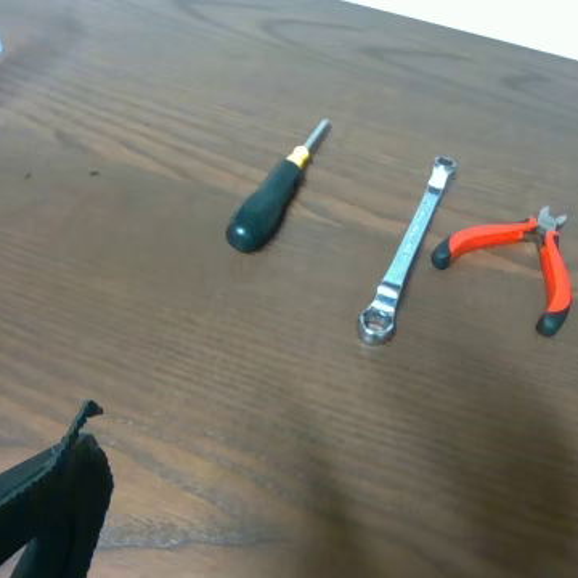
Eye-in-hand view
> Must the end effector translate rightward to align with the screwdriver at 272,191? True or false?
False.
> The screwdriver at 272,191: how far in front of the fingers, along the direction the hand points? Tell me briefly.
That'd be 0.240 m.
